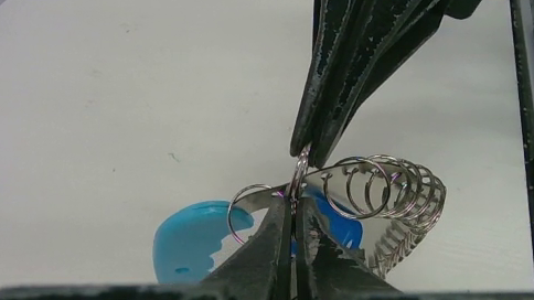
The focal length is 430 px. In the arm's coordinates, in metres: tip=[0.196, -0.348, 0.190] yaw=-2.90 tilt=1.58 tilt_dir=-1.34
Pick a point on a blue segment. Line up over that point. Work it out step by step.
Blue segment: pixel (188, 238)
Spot straight below the gripper: (294, 205)
Offset right in the image ≈ -0.043 m
Offset up in the image ≈ -0.003 m
Image right, in the arm's axes = (cos(yaw), sin(yaw)) = (cos(-2.90), sin(-2.90)) = (-0.971, -0.239)
Image up, in the arm's axes = (-sin(yaw), cos(yaw)) = (0.239, -0.971)
Move = offset right × image right + offset up × image up = -0.043 × (-0.971, -0.239) + (-0.003) × (0.239, -0.971) = (0.041, 0.013) m
Target = tip + move = (0.196, -0.348) + (0.041, 0.013) = (0.237, -0.335) m
Length of the move = √(0.041² + 0.013²) = 0.043 m
Already lined up (within 0.02 m)? 0.043 ≥ 0.02, so no
